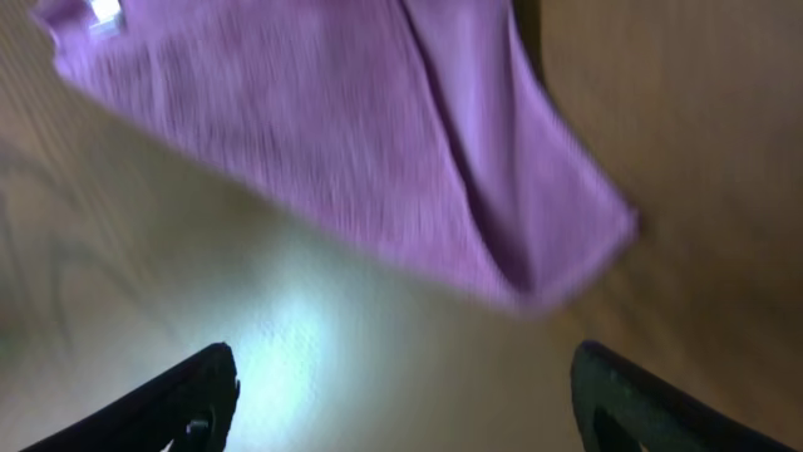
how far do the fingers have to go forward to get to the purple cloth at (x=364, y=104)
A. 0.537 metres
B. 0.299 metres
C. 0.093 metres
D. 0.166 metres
D
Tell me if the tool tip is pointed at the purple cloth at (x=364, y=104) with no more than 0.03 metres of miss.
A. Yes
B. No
B
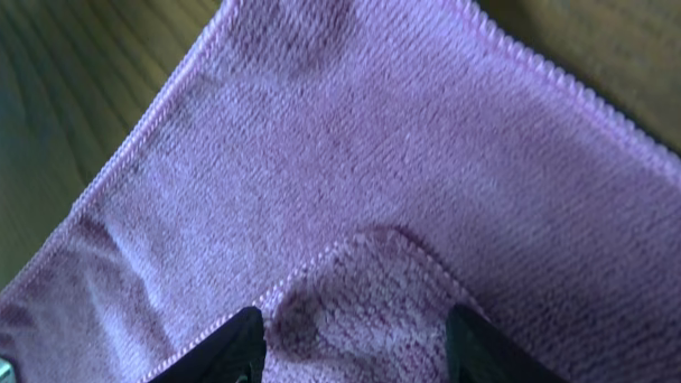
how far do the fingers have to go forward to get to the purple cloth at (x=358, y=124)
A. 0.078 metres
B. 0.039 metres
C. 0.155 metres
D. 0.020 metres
B
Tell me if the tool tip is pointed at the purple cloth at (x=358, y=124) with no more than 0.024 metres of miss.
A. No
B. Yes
A
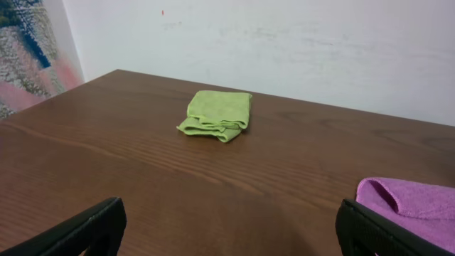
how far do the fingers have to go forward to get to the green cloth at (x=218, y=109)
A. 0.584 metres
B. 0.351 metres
B
